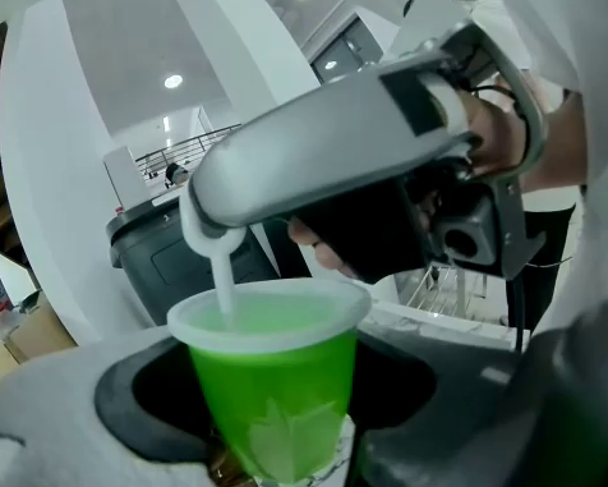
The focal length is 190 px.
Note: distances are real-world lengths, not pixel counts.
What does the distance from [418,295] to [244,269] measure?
1153 mm

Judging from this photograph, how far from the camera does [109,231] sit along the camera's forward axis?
1.458 ft

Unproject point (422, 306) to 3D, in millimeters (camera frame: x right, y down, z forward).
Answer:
(775, 408, 1172)

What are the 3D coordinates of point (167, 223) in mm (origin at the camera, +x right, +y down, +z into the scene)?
(-467, -67, 561)

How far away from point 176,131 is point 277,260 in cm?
501.2

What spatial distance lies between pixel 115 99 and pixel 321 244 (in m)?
5.794

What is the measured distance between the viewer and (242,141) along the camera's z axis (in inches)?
2.22

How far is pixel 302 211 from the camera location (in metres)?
0.105

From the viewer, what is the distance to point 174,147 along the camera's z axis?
401.1 cm

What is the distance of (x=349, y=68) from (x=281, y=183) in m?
6.210

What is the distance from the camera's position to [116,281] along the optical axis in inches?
25.48

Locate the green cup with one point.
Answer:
(272,364)

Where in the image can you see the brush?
[225, 283]

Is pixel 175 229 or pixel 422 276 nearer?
pixel 175 229

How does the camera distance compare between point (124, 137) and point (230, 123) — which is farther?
point (230, 123)

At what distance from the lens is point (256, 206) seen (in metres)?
0.063

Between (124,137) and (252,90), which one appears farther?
(124,137)

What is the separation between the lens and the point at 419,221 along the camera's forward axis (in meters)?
0.125

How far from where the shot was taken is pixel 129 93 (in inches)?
100.97
